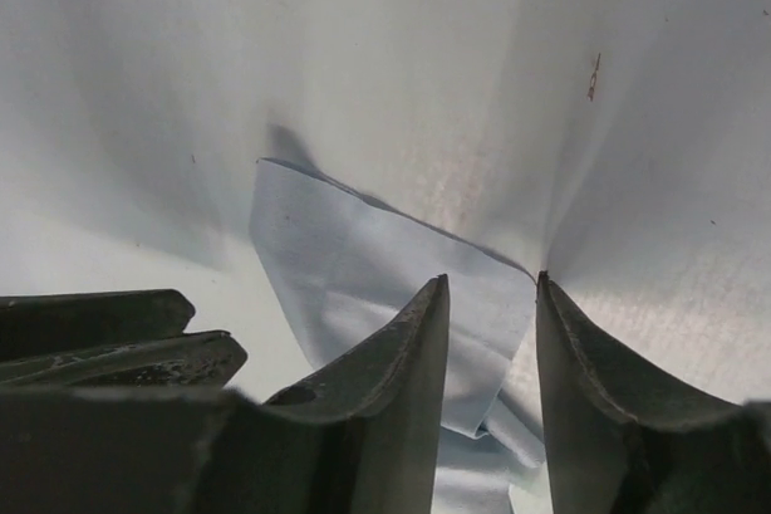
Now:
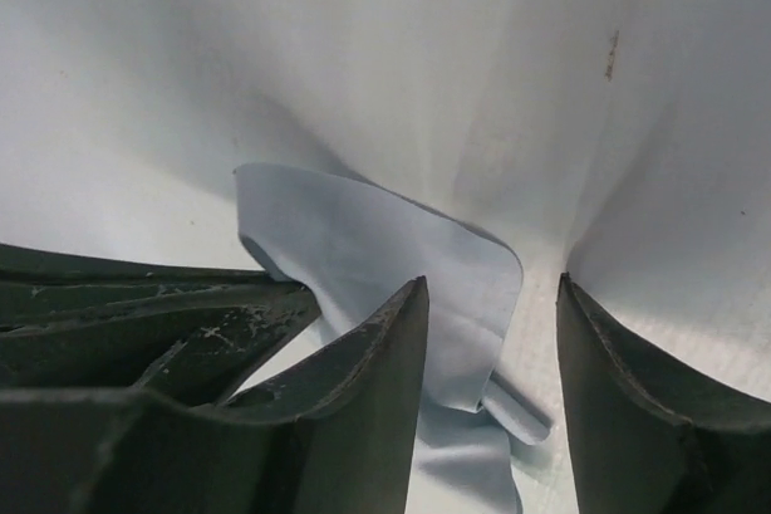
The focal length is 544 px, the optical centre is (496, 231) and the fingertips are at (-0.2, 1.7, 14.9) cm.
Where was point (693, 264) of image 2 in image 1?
[668, 269]
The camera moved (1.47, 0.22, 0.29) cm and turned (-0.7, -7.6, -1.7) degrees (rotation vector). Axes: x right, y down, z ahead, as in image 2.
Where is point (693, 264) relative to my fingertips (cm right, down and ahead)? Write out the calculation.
Same point in image 1: (668, 269)
Lens distortion: small
Without the rotation = (668, 269) rotated by (0.7, 7.6, 1.7) degrees = (750, 271)
Disparity in x = 750 - 693 = 57 px
Pixels from centre = 750 - 496 = 254 px
Depth = (focal length * move right - pixels from centre * move ahead) / disparity = (544 * 1.47 - 254 * 0.29) / 57 = (799.68 - 73.66) / 57 = 726.02 / 57 = 12.7 cm
Right of the camera = (x - centre x) * depth / focal length = (693 - 496) * 12.7 / 544 = 4.6 cm
Down from the camera = (y - centre y) * depth / focal length = (264 - 231) * 12.7 / 544 = 0.8 cm
From the fingertips = (right, down, depth) - fingertips = (4.6, 0.8, 12.7) - (-0.2, 1.7, 14.9) = (4.8, -0.9, -2.2) cm
Between the fingers? no
